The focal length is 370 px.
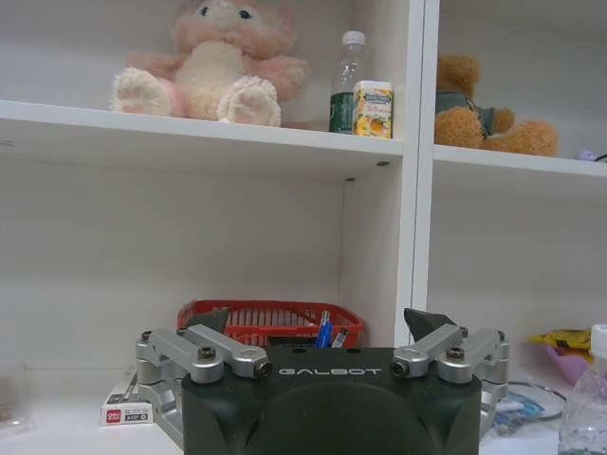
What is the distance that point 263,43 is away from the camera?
53.4 cm

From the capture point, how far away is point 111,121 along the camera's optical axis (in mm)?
372

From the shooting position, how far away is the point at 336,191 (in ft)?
2.160

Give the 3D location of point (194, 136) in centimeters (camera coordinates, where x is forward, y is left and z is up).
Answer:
(38.7, 10.9, 9.9)

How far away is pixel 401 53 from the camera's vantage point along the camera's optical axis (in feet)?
1.470

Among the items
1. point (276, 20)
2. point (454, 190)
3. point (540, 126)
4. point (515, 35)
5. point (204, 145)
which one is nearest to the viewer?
point (204, 145)

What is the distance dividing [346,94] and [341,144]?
13.6 cm

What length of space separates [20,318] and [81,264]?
118mm

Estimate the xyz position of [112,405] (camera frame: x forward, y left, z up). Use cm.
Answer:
(42.3, 21.5, -20.1)

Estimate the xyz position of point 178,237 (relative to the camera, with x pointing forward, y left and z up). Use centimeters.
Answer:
(61.1, 19.8, -1.2)

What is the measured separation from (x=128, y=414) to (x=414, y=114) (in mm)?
481

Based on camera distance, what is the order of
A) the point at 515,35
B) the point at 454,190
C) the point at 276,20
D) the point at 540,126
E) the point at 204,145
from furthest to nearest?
the point at 515,35
the point at 454,190
the point at 276,20
the point at 540,126
the point at 204,145

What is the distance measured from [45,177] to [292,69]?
417mm

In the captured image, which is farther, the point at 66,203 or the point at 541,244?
the point at 541,244

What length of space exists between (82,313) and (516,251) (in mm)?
785

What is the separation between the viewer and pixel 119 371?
57.7cm

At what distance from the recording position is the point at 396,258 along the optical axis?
42.8 cm

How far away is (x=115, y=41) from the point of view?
59.3 cm

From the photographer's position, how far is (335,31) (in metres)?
0.662

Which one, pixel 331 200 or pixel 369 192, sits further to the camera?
pixel 331 200

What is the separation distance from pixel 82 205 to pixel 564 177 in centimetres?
71.1

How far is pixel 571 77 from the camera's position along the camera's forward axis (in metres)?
0.747

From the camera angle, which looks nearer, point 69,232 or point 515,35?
point 69,232
